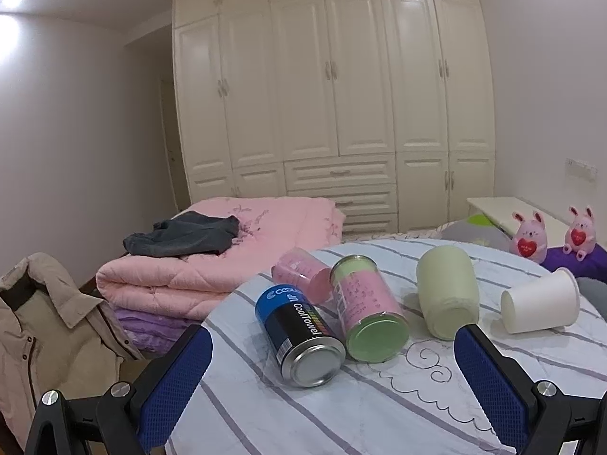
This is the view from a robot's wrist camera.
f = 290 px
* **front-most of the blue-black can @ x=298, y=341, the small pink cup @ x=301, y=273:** The blue-black can
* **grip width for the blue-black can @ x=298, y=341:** 5.7 centimetres
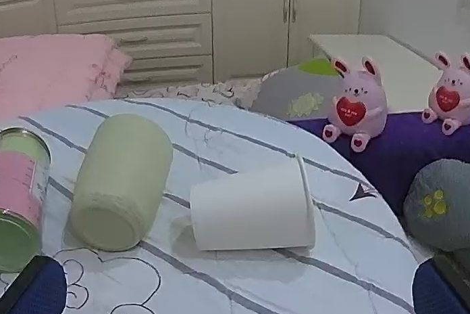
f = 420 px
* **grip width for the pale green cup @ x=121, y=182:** 7.2 centimetres
